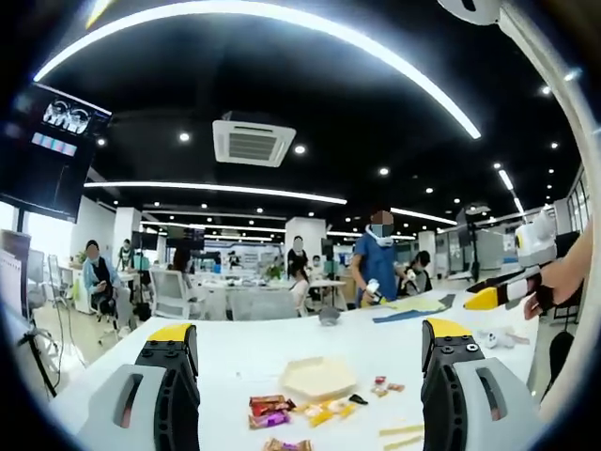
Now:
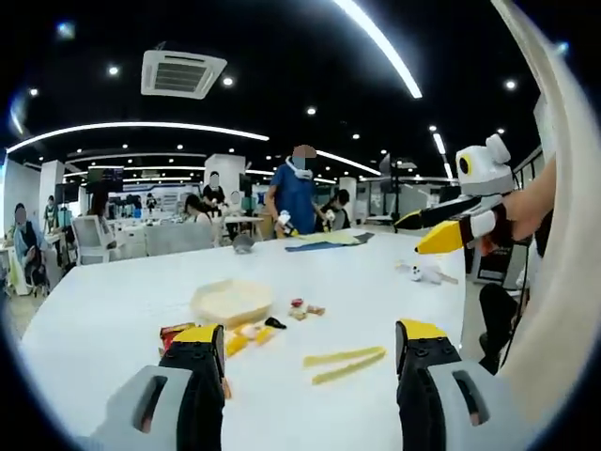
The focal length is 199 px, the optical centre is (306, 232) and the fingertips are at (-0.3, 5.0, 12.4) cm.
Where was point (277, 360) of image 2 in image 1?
[356, 431]
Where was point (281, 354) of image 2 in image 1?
[360, 427]
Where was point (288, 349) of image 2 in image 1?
[368, 422]
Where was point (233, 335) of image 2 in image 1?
[320, 410]
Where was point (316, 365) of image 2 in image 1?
[389, 436]
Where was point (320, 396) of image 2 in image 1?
out of view
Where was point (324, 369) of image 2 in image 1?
[396, 439]
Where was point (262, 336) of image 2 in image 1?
[346, 411]
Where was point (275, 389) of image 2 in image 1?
out of view
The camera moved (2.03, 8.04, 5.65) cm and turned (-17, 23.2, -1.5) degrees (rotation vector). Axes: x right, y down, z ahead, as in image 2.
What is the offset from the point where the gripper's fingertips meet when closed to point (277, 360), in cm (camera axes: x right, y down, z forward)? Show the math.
Match in image 1: (356, 431)
Lens distortion: too large to triangulate
Depth by eye: about 28.0 cm
Right of the camera: about -4.8 cm
Down from the camera: about 21.3 cm
Offset = (right, down, depth) - fingertips = (-4.8, 21.3, 28.0) - (-0.3, 5.0, 12.4) = (-4.5, 16.3, 15.6) cm
Between the fingers? no
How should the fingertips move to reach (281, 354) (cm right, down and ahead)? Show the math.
Match in image 1: (360, 427)
Lens distortion: too large to triangulate
Depth by eye: about 29.6 cm
Right of the camera: about -4.3 cm
Down from the camera: about 21.2 cm
Offset = (right, down, depth) - fingertips = (-4.3, 21.2, 29.6) - (-0.3, 5.0, 12.4) = (-4.0, 16.2, 17.2) cm
Between the fingers? no
